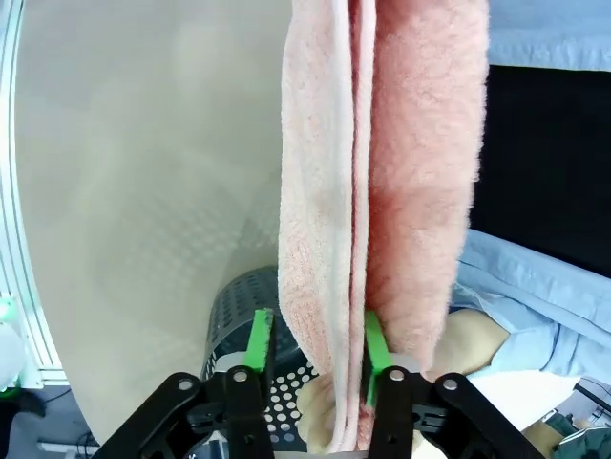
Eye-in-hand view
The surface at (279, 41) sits 471 millimeters from the camera.
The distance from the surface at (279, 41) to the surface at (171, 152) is 234 millimeters.
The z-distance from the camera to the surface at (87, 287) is 471 millimeters.
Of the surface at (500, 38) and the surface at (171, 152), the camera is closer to the surface at (500, 38).
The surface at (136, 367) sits 523 millimeters from the camera.
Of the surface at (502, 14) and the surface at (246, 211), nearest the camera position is the surface at (502, 14).
